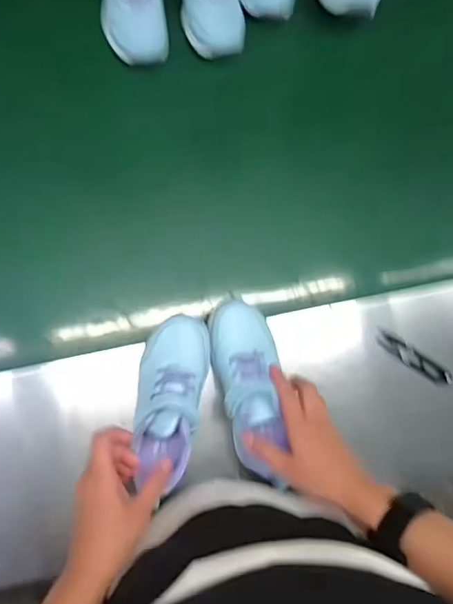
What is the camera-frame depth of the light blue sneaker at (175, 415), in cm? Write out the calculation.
Edge pixels: (176, 315), (139, 488)
True size across the line of sight ~ 20.2 cm
Size in pixels = sqrt((176 - 139)**2 + (488 - 315)**2) = 177 px
Focal length ~ 470 px
Distance from the camera = focal length * true size / size in pixels = 470 * 20.2 / 177 = 53.6 cm
